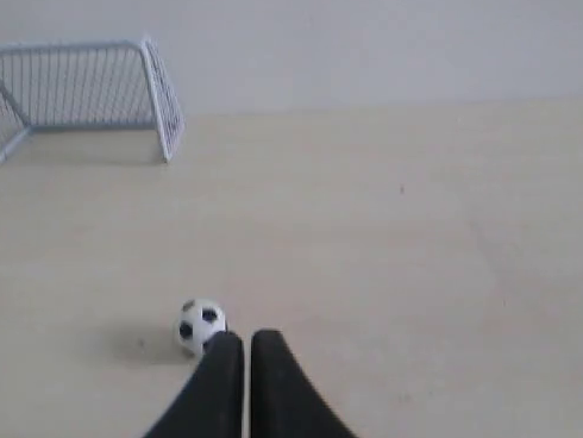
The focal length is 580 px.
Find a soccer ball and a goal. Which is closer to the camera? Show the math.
Soccer ball: pixel (202, 317), depth ≈ 37.4 cm
Goal: pixel (20, 91), depth ≈ 68.1 cm
Compare the depths: 37.4 < 68.1
Closer: soccer ball
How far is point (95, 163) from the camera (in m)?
0.64
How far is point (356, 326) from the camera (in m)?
0.40
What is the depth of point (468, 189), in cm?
52.7
